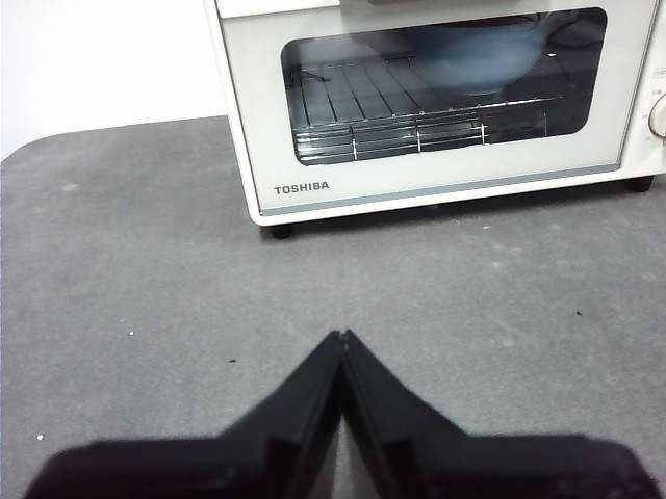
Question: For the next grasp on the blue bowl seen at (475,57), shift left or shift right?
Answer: Right

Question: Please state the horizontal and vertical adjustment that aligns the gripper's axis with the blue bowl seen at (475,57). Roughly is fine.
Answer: Right: 9 cm / up: 8 cm

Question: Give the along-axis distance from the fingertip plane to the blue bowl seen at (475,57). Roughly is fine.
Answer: Around 25 cm

